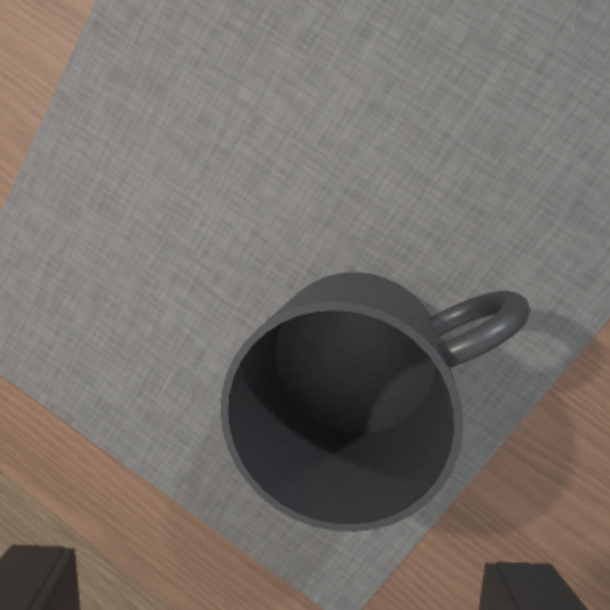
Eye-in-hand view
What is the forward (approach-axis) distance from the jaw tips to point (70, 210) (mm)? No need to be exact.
approx. 233 millimetres
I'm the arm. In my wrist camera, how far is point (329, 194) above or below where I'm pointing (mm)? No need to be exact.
up: 50 millimetres
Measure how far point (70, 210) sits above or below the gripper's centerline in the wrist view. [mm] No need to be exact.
up: 39 millimetres
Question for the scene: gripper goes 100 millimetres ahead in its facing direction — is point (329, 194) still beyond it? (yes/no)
yes
